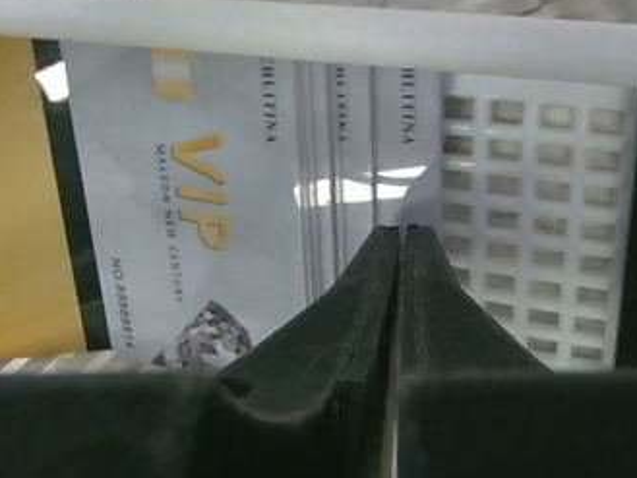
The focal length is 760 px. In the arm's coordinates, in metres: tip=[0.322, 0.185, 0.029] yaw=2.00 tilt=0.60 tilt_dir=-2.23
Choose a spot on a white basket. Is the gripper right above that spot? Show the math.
White basket: at (539, 151)
Where the gripper would land: (424, 218)
Error right in the image ≈ 0.023 m
Error up in the image ≈ 0.017 m
Image right, in the arm's axes = (cos(yaw), sin(yaw)) = (cos(2.00), sin(2.00)) = (-0.416, 0.909)
Image up, in the arm's axes = (-sin(yaw), cos(yaw)) = (-0.909, -0.416)
Move = error right × image right + error up × image up = 0.023 × (-0.416, 0.909) + 0.017 × (-0.909, -0.416) = (-0.025, 0.014) m
New position = tip + move = (0.322, 0.185) + (-0.025, 0.014) = (0.297, 0.199) m
Distance to move = √((-0.025)² + 0.014²) = 0.029 m
Lined up (within 0.02 m)? 0.029 ≥ 0.02, so no
